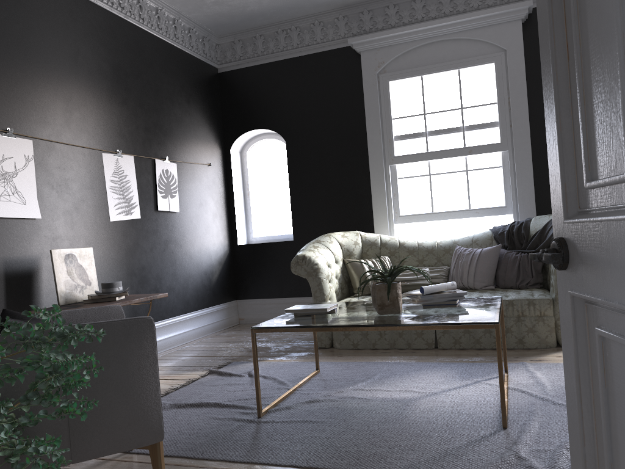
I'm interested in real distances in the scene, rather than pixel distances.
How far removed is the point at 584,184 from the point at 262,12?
626 cm

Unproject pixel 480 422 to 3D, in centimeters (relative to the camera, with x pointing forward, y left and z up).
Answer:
(294, -91, -96)

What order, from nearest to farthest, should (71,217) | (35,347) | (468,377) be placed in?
(35,347) → (468,377) → (71,217)

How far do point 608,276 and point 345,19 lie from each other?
6373mm

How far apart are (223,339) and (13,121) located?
3188mm

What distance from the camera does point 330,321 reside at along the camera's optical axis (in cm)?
329

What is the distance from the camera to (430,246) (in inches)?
233

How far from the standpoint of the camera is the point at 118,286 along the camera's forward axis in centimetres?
433

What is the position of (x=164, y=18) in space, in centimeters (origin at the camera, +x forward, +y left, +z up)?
(621, 170, 260)

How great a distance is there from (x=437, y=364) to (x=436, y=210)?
2.61 m

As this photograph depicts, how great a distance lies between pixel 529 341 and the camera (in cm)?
460

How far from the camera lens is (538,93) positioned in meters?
6.07

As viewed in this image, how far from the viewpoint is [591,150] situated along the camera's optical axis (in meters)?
1.13

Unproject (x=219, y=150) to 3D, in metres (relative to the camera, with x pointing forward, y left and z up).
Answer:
(7.33, 1.26, 1.28)

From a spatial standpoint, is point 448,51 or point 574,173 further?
point 448,51

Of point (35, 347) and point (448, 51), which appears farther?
point (448, 51)

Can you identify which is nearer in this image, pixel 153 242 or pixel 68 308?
pixel 68 308

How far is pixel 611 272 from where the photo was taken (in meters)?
1.04

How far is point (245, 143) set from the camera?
7663 mm

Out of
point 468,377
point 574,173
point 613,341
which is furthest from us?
point 468,377

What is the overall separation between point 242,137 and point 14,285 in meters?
3.94

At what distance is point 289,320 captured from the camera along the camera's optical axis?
11.3ft

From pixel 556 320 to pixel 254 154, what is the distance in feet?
15.3
